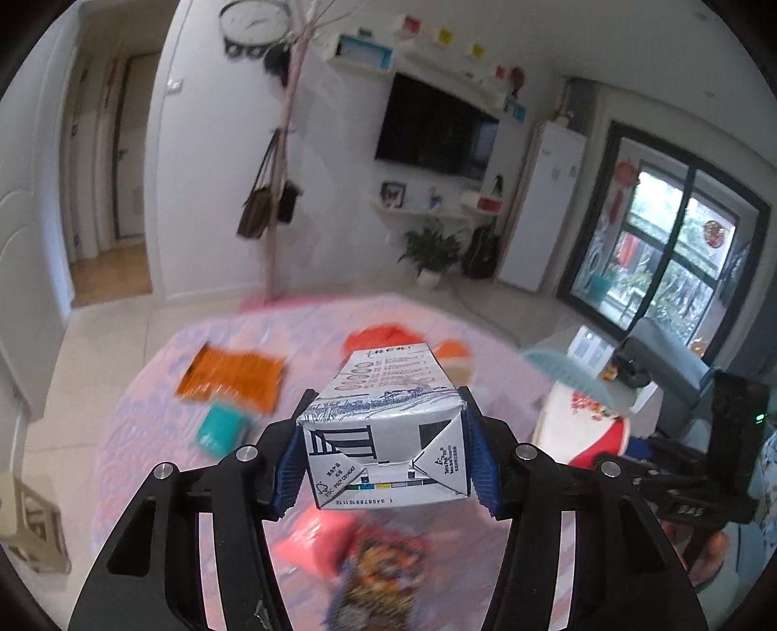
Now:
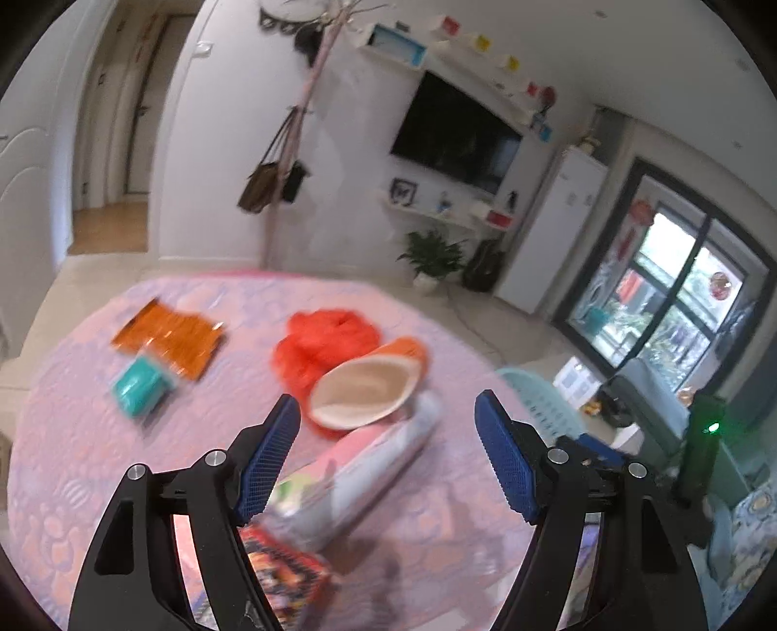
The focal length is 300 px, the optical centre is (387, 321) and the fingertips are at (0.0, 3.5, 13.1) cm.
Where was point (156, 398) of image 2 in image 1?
[241, 437]
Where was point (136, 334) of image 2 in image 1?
[198, 382]
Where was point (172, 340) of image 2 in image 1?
[238, 381]
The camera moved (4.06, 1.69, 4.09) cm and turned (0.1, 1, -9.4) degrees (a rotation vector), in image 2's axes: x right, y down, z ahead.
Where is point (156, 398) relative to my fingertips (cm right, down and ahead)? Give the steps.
Match in image 1: (241, 437)
Lens distortion: too large to triangulate
Depth ≈ 18.4 cm
Right of the camera ≈ -18.9 cm
Down from the camera ≈ 6.3 cm
From the fingertips = (right, down, depth) - fingertips = (-18.9, 6.3, 18.4) - (0.0, 3.5, 13.1) = (-18.9, 2.8, 5.3) cm
Would closing now pinch that exact spot? no
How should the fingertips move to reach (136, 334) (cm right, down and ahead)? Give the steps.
Match in image 1: (198, 382)
Lens distortion: too large to triangulate
Depth ≈ 21.7 cm
Right of the camera ≈ -24.8 cm
Down from the camera ≈ 1.3 cm
From the fingertips = (right, down, depth) - fingertips = (-24.8, 1.3, 21.7) - (0.0, 3.5, 13.1) = (-24.8, -2.2, 8.6) cm
Would closing now pinch that exact spot? no
